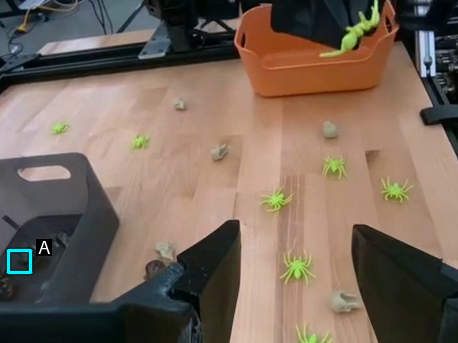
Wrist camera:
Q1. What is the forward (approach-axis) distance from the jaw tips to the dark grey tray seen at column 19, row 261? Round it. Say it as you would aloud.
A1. Eighteen centimetres.

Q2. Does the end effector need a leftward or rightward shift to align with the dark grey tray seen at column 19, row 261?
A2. Left.

